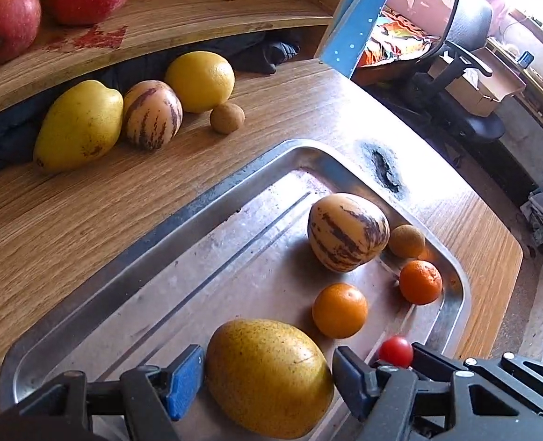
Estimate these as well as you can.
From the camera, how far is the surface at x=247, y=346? 13.6 cm.
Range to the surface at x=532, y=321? The surface at x=532, y=321 sits about 128.3 cm away.
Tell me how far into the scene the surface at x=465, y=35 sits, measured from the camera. Maybe 124.4 cm.
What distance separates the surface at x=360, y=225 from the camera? 20.3 cm or so.
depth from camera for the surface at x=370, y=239 Roughly 20.4 cm from the viewpoint.
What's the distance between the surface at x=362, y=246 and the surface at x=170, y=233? I'd say 11.5 cm.
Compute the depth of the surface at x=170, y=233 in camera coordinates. Its depth is about 19.9 cm.
